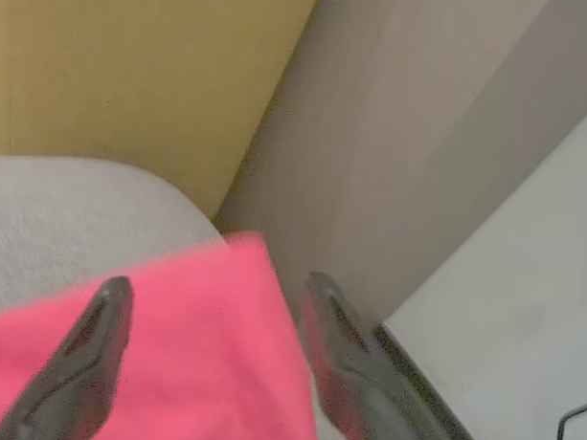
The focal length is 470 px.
### What is the distance between the camera and the spot at pixel 14,285 in cm? Format: JSON
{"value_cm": 23.3}

### What's the camera's distance to the yellow cushion at 124,13 in cm? Format: JSON
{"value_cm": 36.0}

### Camera distance of the spot at pixel 171,190 in cm? Format: JSON
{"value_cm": 38.5}

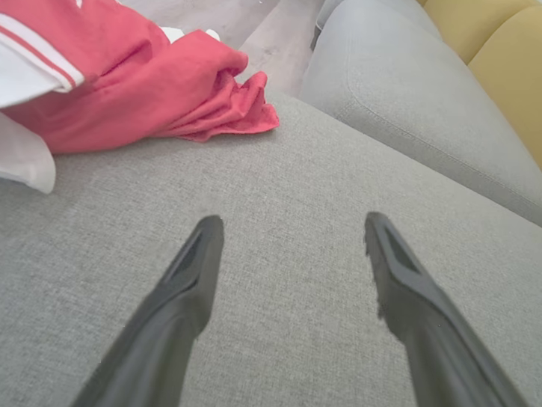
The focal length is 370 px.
### What is the distance between the camera and the garment at 127,73 in cm? Format: JSON
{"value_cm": 25.3}

### What's the camera's distance to the spot at pixel 159,0 in cm? Format: JSON
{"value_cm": 141.2}

### Camera distance of the spot at pixel 37,31 in cm? Format: JSON
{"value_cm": 18.5}

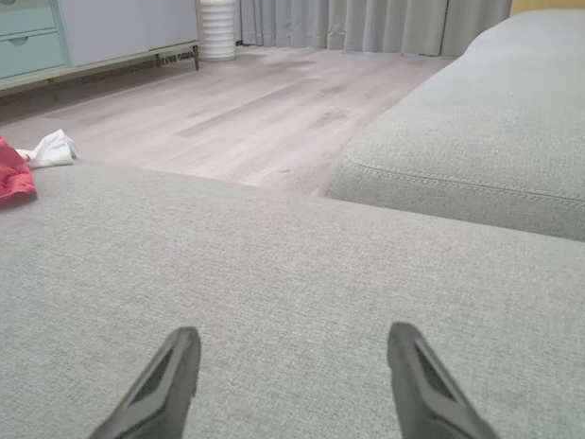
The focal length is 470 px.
### What is the distance between the camera and the spot at pixel 537,80 in cm? Format: JSON
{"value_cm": 77.6}

### What's the camera's distance to the spot at pixel 456,32 in cm? Format: JSON
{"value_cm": 353.5}

### Camera distance of the spot at pixel 297,181 in cm? Format: JSON
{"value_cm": 143.0}

